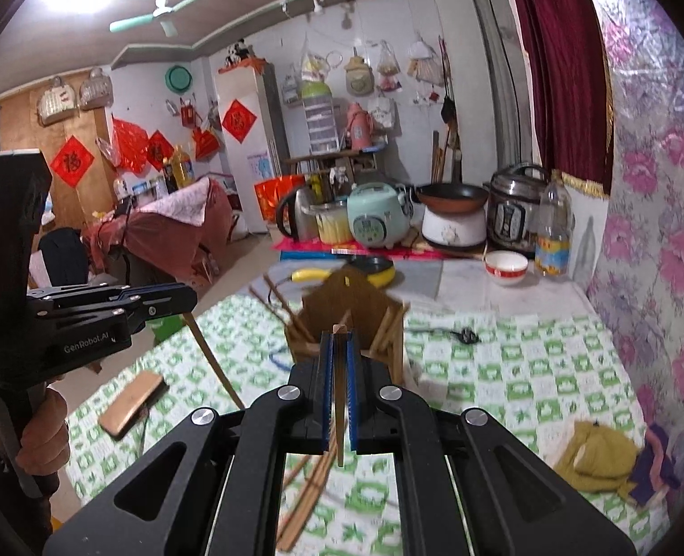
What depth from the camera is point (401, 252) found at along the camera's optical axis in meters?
0.929

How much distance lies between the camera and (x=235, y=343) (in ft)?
1.813

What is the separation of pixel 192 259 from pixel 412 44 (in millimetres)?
2441

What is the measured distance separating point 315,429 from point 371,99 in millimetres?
2506

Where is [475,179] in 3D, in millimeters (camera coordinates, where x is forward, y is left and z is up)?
(1956, -1088, 792)

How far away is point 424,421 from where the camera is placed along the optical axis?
0.065 metres

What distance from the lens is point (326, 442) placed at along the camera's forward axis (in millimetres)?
67

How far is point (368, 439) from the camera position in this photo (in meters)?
0.065

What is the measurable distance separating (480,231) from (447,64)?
176.8 cm

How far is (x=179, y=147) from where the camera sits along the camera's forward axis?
1.577 meters

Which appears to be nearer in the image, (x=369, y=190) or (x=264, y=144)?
(x=369, y=190)

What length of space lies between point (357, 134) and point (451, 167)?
32.84 inches

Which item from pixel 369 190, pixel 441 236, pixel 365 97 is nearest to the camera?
pixel 441 236

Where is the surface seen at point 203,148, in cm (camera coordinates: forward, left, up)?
(248.6, 149.9, 139.2)

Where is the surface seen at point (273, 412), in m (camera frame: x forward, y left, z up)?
(0.069, 0.019, -0.037)

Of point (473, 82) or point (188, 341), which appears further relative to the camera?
point (473, 82)

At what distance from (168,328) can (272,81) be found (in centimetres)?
235.1

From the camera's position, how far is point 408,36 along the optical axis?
1.591 metres

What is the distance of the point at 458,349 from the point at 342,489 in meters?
0.310

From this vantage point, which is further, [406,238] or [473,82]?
[473,82]

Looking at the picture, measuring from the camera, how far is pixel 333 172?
1993 millimetres

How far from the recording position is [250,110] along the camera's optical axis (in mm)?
2066

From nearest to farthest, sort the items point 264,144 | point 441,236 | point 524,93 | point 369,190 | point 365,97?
point 441,236, point 369,190, point 524,93, point 365,97, point 264,144
